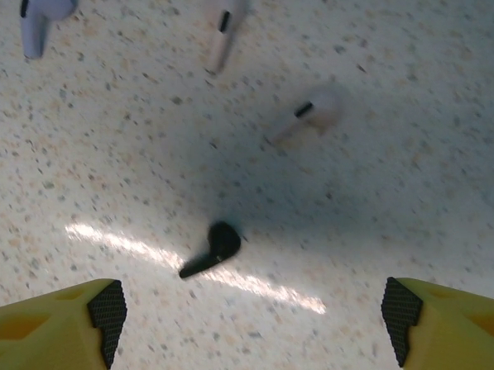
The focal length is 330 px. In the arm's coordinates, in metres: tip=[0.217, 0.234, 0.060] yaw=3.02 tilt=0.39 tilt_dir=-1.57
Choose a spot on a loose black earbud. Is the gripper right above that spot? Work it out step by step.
Loose black earbud: pixel (216, 249)
Going straight down, the gripper lands at: (258, 246)
Offset right in the picture ~ -0.017 m
Offset up in the picture ~ 0.001 m
Picture right, in the arm's axes = (cos(yaw), sin(yaw)) = (cos(3.02), sin(3.02)) = (-0.993, 0.121)
Picture up, in the arm's axes = (-sin(yaw), cos(yaw)) = (-0.121, -0.993)
Move = offset right * picture right + offset up * picture up = -0.017 * (-0.993, 0.121) + 0.001 * (-0.121, -0.993) = (0.017, -0.003) m
Target = tip + move = (0.217, 0.234) + (0.017, -0.003) = (0.234, 0.231) m
Distance to move = sqrt(0.017**2 + (-0.003)**2) = 0.017 m
Lined up (within 0.02 m)? 0.017 < 0.02, so yes
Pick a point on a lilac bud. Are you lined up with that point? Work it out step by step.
Lilac bud: pixel (41, 7)
Going straight down, the gripper lands at: (258, 246)
Offset right in the picture ~ -0.085 m
Offset up in the picture ~ 0.100 m
Picture right, in the arm's axes = (cos(yaw), sin(yaw)) = (cos(3.02), sin(3.02)) = (-0.993, 0.121)
Picture up, in the arm's axes = (-sin(yaw), cos(yaw)) = (-0.121, -0.993)
Move = offset right * picture right + offset up * picture up = -0.085 * (-0.993, 0.121) + 0.100 * (-0.121, -0.993) = (0.072, -0.110) m
Target = tip + move = (0.217, 0.234) + (0.072, -0.110) = (0.289, 0.124) m
Distance to move = sqrt(0.072**2 + (-0.110)**2) = 0.131 m
Lined up (within 0.02 m)? 0.131 >= 0.02, so no
